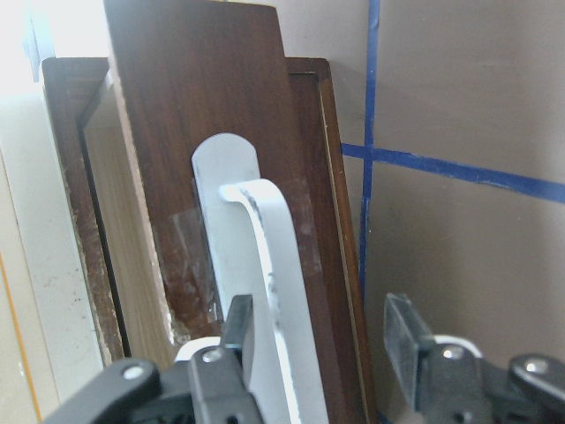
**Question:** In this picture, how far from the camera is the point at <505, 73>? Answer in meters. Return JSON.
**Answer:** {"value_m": 0.215}

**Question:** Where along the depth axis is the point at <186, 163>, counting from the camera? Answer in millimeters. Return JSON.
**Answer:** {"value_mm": 165}

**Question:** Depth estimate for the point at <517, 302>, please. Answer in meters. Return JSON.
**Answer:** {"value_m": 0.235}

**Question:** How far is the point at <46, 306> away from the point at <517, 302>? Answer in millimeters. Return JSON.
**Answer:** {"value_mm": 272}

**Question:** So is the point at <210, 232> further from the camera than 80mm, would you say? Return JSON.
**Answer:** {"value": true}

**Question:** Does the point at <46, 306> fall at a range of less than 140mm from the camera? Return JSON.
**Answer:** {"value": false}

